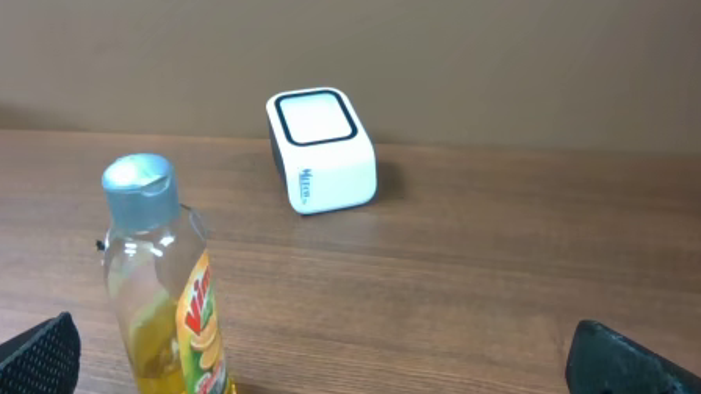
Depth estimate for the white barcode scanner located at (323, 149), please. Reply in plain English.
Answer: That's 483 mm.
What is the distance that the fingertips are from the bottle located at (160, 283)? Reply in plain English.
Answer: 154 mm in a straight line.
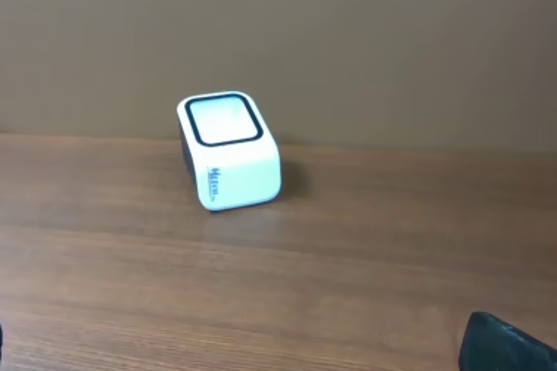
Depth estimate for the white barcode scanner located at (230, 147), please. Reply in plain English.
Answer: That's 486 mm.
